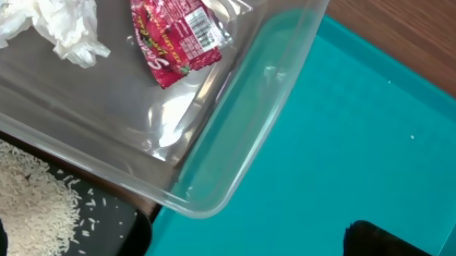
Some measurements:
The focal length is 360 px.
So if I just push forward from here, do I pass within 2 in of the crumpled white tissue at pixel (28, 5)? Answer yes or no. no
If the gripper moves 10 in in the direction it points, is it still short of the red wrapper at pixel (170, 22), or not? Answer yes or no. no
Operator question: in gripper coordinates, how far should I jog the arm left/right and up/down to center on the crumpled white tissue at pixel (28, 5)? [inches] left: 4.0 in; up: 1.2 in
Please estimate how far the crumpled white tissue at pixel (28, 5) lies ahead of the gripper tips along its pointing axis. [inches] about 7.1 in
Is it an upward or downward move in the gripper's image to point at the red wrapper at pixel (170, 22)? up
